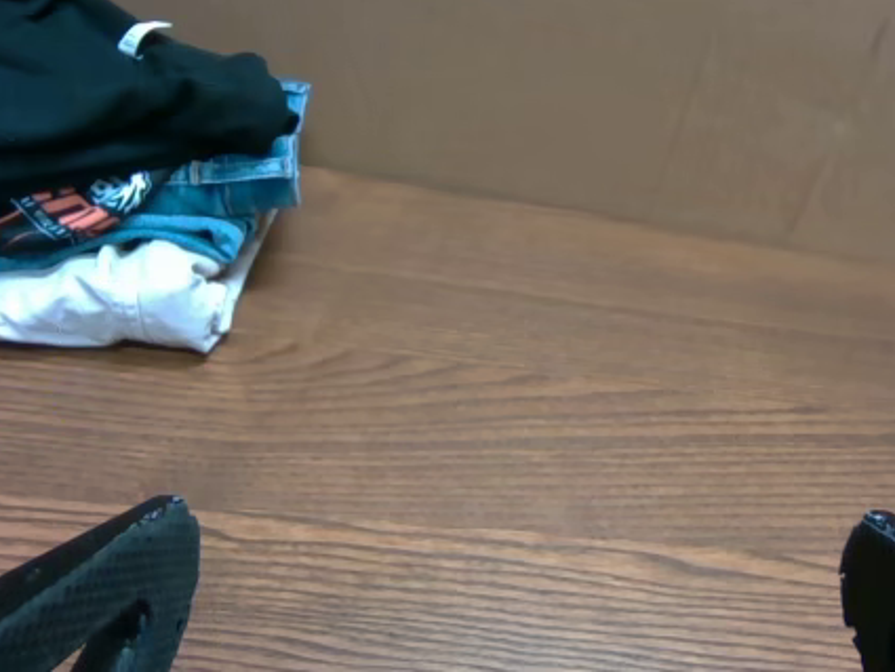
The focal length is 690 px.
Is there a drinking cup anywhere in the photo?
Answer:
No, there isn't one.
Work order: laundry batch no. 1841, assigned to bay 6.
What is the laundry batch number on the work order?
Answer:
The laundry batch number is 1841.
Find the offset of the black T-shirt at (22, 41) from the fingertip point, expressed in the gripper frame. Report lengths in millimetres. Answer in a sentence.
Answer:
Measured from the fingertips in the gripper frame, the black T-shirt at (22, 41) lies 282 millimeters to the left, 33 millimeters up and 331 millimeters forward.
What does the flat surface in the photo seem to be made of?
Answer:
It seems to be made of wood or a wood-look material with a visible grain.
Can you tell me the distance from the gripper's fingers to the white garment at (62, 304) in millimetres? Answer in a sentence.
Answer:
The gap from the gripper tips to the white garment at (62, 304) is around 313 millimeters.
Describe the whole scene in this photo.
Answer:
A stack of folded clothes sits at the upper left of a brown wood-grain surface, with a black garment on top, blue denim and a printed dark item in the middle, and a white garment at the bottom. A plain brown backdrop rises behind it. Two black gripper fingers show at the lower corners, and the rest of the surface is empty.
